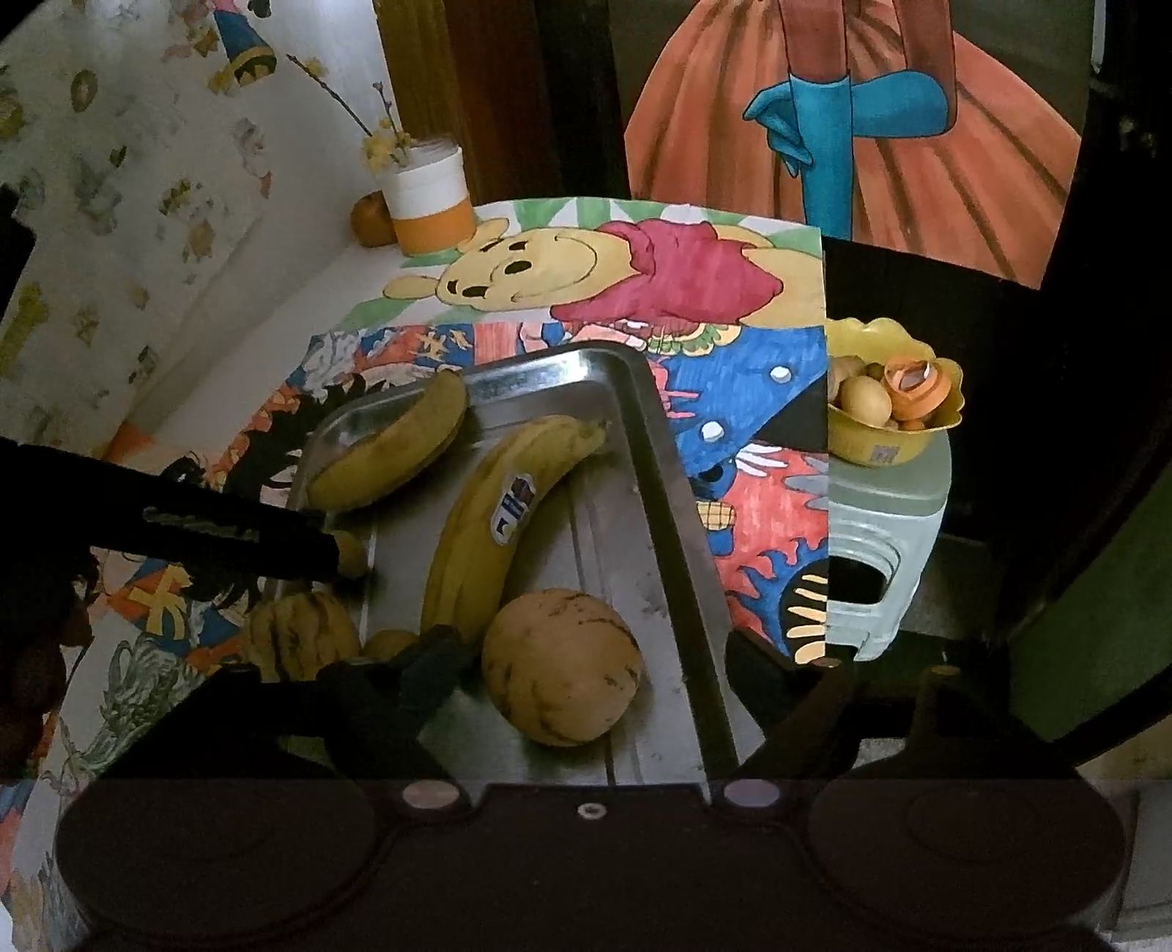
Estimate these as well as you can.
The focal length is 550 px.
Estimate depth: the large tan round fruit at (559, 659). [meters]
0.158 m, roughly.

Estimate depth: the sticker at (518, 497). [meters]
0.227 m, roughly.

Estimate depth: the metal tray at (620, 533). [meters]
0.237 m, roughly.

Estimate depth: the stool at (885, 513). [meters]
0.579 m, roughly.

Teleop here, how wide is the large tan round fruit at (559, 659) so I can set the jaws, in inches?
2.0 in

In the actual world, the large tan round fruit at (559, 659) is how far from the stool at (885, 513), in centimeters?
Close to 55.1 cm.

